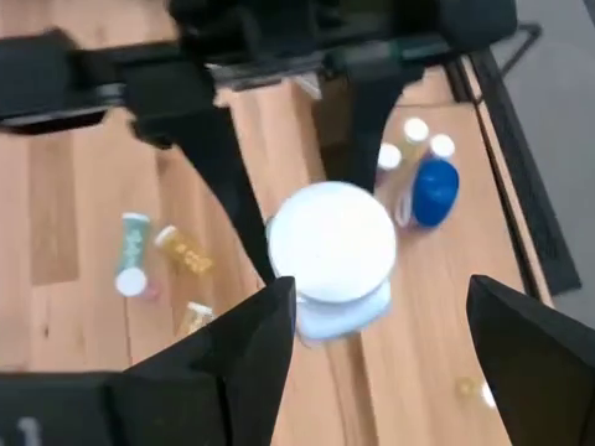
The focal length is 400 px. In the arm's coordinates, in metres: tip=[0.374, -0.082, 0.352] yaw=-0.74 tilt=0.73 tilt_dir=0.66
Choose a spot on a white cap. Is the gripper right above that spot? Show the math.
White cap: pixel (331, 242)
Going straight down, the gripper lands at: (374, 299)
Gap right in the picture ≈ -0.013 m
Gap up in the picture ≈ 0.017 m
Picture right, in the arm's axes = (cos(yaw), sin(yaw)) = (cos(-0.74), sin(-0.74)) = (0.738, -0.674)
Picture up, in the arm's axes = (-sin(yaw), cos(yaw)) = (0.674, 0.738)
Move = gap right · picture right + gap up · picture up = -0.013 · (0.738, -0.674) + 0.017 · (0.674, 0.738) = (0.002, 0.021) m
Goal = tip + move = (0.374, -0.082) + (0.002, 0.021) = (0.376, -0.061) m
Distance to move = √(0.002² + 0.021²) = 0.021 m
Lined up (within 0.02 m)? 0.021 ≥ 0.02, so no
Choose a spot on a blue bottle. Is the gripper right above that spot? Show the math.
Blue bottle: pixel (435, 192)
Going straight down, the gripper lands at: (374, 299)
Gap right in the picture ≈ 0.107 m
Gap up in the picture ≈ 0.137 m
Picture right, in the arm's axes = (cos(yaw), sin(yaw)) = (cos(-0.74), sin(-0.74)) = (0.738, -0.674)
Picture up, in the arm's axes = (-sin(yaw), cos(yaw)) = (0.674, 0.738)
Move = gap right · picture right + gap up · picture up = 0.107 · (0.738, -0.674) + 0.137 · (0.674, 0.738) = (0.171, 0.029) m
Goal = tip + move = (0.374, -0.082) + (0.171, 0.029) = (0.545, -0.053) m
Distance to move = √(0.171² + 0.029²) = 0.173 m
Lined up (within 0.02 m)? 0.173 ≥ 0.02, so no
